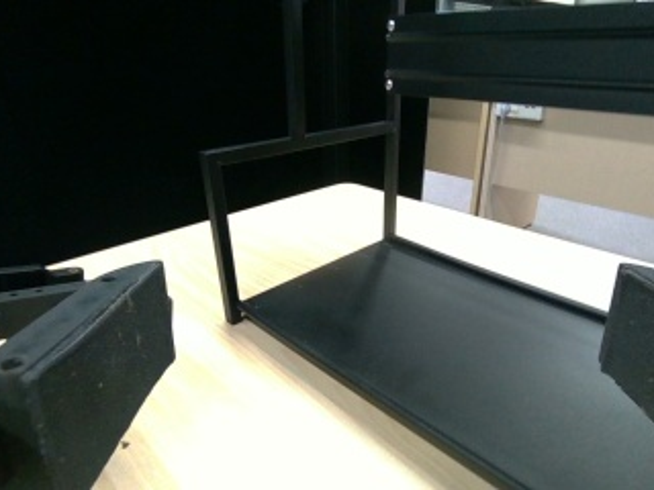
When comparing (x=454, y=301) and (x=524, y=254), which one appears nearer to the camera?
(x=454, y=301)

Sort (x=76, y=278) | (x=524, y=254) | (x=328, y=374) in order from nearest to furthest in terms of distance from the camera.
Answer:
(x=76, y=278) → (x=328, y=374) → (x=524, y=254)

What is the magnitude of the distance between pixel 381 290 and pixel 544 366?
13.2 centimetres

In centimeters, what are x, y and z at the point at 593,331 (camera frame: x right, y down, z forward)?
(19.0, 6.2, 30.9)

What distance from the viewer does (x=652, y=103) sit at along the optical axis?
0.250m

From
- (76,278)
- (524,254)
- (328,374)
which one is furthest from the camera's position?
(524,254)

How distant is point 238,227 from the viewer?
20.34 inches

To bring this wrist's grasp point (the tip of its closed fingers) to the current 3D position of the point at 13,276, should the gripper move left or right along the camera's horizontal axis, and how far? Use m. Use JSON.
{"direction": "left", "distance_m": 0.142}

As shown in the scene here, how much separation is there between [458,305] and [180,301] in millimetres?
223

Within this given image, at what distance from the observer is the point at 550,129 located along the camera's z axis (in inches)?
56.46

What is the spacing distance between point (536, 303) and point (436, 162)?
151.0 centimetres

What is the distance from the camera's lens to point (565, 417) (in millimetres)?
240

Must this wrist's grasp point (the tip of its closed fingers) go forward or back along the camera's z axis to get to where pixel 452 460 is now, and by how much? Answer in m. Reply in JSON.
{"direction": "forward", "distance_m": 0.110}

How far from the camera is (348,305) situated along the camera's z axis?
341 millimetres

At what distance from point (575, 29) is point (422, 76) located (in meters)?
0.114

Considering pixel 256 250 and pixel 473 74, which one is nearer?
pixel 473 74

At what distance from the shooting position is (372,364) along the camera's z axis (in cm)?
27.7

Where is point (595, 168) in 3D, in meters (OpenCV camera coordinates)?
(0.856, -0.244, 1.377)

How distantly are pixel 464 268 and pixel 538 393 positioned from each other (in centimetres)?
14.7

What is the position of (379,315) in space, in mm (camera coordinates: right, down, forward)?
(39, 52, 326)

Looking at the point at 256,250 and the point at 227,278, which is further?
the point at 256,250

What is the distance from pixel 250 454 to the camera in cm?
22.8

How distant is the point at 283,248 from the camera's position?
46.0 cm

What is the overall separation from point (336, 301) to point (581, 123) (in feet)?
4.457

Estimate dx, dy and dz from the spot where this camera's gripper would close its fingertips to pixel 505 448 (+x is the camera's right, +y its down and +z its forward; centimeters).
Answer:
(7.8, 9.7, 10.9)

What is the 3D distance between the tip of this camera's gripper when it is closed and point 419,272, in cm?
28.5

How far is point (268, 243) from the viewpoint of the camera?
472 mm
